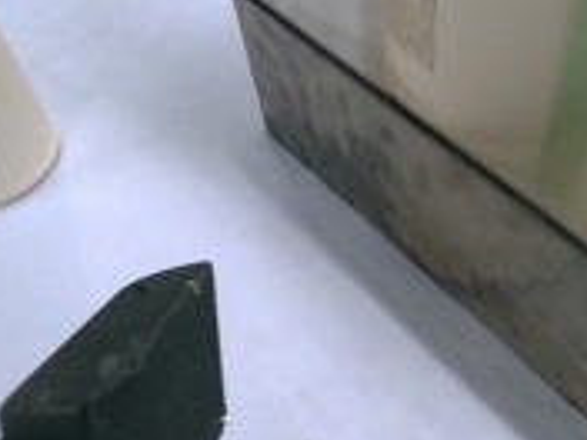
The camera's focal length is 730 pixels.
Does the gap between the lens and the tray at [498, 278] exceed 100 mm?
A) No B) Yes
B)
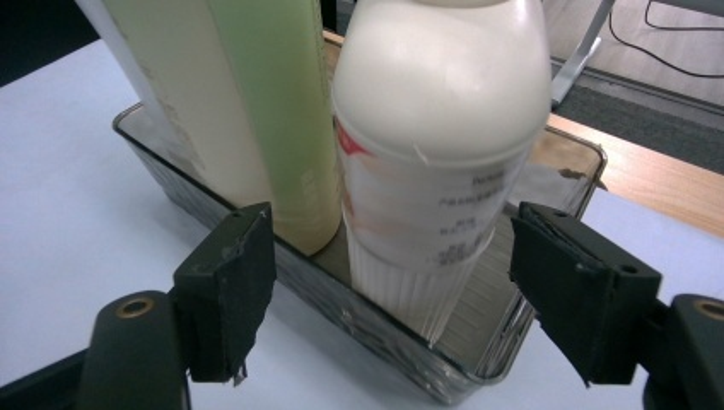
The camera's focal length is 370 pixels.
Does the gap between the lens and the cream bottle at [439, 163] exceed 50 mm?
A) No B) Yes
B)
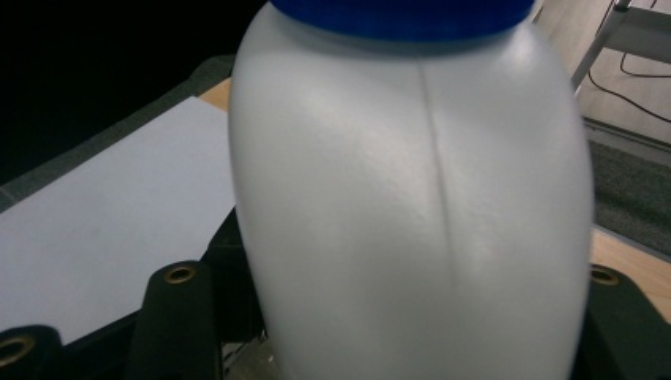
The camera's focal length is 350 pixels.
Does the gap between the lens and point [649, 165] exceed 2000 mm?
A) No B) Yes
A)
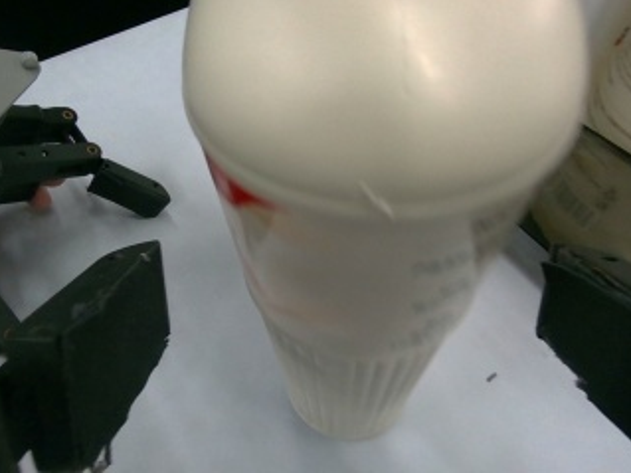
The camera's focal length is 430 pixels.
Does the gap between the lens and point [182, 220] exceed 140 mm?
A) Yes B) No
A)
